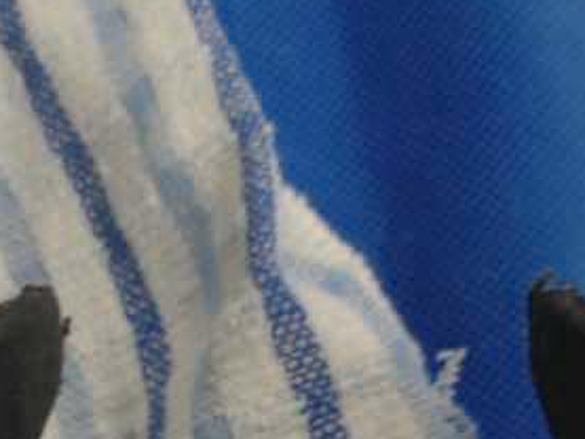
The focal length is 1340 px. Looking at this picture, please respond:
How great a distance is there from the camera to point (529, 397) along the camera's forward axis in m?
0.184

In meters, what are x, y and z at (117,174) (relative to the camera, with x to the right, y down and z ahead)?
(-0.024, -0.006, 0.185)

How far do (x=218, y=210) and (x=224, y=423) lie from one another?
0.029 metres

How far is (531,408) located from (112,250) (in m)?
0.061

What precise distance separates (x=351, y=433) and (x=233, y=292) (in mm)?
24

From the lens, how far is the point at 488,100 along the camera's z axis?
196 mm

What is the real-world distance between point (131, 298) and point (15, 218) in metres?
0.020

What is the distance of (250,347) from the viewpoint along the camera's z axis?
0.175 metres

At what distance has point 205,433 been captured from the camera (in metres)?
0.174

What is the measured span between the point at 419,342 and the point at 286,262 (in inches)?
0.89

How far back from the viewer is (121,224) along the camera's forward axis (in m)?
0.184

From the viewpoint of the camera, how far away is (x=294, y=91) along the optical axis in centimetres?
19.9

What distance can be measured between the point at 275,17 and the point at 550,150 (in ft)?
0.148

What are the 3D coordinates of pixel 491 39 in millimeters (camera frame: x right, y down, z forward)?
(29, -26, 198)

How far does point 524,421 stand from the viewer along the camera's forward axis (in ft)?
0.602

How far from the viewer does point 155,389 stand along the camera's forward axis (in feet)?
0.589

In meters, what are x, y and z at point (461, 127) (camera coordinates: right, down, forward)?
(0.024, -0.013, 0.195)

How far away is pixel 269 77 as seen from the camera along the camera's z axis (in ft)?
0.653
